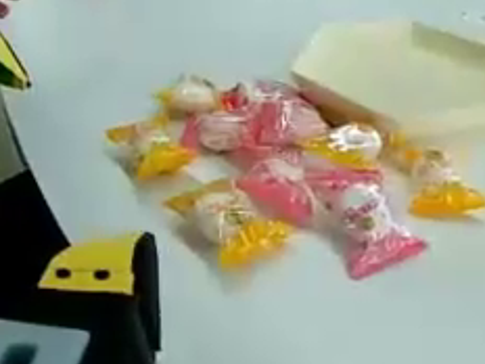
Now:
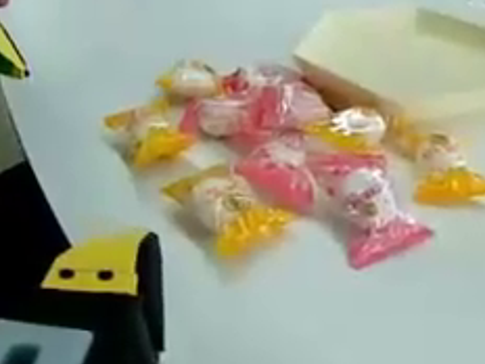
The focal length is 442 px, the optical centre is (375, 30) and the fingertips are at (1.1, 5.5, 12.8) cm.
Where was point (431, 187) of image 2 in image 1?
[426, 201]
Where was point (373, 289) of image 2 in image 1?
[371, 300]
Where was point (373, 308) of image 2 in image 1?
[371, 318]
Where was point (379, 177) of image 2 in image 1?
[375, 192]
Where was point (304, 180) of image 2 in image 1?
[303, 195]
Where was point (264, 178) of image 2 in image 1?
[264, 193]
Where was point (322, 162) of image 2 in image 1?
[321, 177]
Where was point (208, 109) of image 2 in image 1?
[208, 125]
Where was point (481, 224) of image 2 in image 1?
[475, 237]
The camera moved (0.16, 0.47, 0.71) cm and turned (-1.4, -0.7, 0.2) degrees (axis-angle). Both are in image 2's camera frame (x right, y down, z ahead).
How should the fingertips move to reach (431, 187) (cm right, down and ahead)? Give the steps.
Same point in image 1: (426, 201)
Lens distortion: too large to triangulate
Depth by eye ≈ 25.8 cm
Right of the camera ≈ 3.5 cm
Down from the camera ≈ 9.7 cm
Offset = (right, down, depth) − fingertips = (3.5, 9.7, 25.8) − (1.1, 5.5, 12.8) = (2.4, 4.2, 13.0) cm
Would the fingertips close on that exact spot? no
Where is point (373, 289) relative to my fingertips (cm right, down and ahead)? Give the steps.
Same point in image 1: (371, 300)
Lens distortion: too large to triangulate
Depth by eye ≈ 19.2 cm
Right of the camera ≈ -0.1 cm
Down from the camera ≈ 12.9 cm
Offset = (right, down, depth) − fingertips = (-0.1, 12.9, 19.2) − (1.1, 5.5, 12.8) = (-1.2, 7.4, 6.4) cm
Would the fingertips close on that exact spot? no
